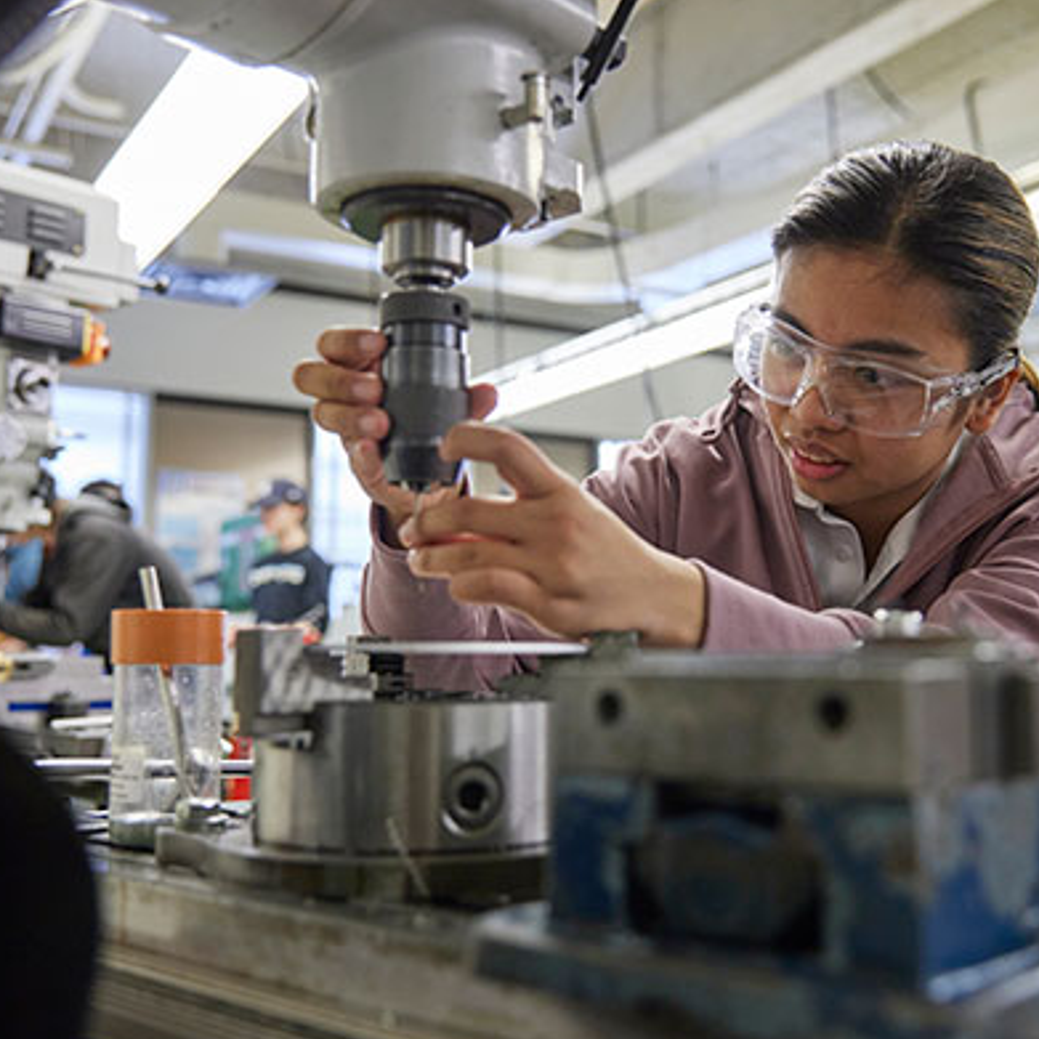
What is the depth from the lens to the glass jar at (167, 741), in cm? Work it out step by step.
Edge pixels: (155, 609), (150, 843)
Real size parallel to the image plane ~ 18.1 cm
Size in pixels = sqrt((155 - 150)**2 + (843 - 609)**2) = 234 px
Focal length ~ 1200 px
Depth = focal length * real size / size in pixels = 1200 * 18.1 / 234 = 92.8 cm
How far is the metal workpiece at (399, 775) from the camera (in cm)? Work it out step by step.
Edge pixels: (254, 775), (547, 775)
Real size parallel to the image plane ~ 15.6 cm
Size in pixels = 547 - 254 = 293 px
Depth = focal length * real size / size in pixels = 1200 * 15.6 / 293 = 63.9 cm
